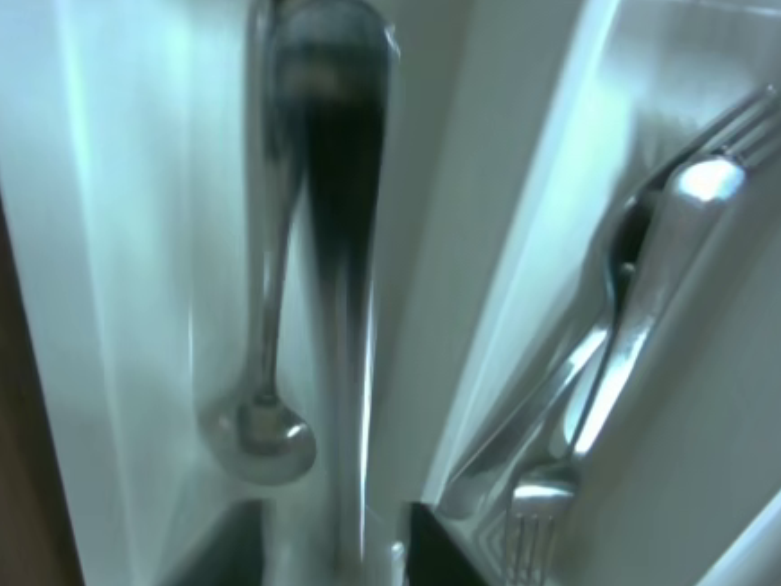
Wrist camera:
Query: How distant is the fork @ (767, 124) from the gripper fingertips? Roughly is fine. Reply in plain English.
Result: I estimate 16cm.
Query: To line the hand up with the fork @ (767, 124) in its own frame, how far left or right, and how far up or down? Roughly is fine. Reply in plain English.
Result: Go 12cm to the right and 5cm up.
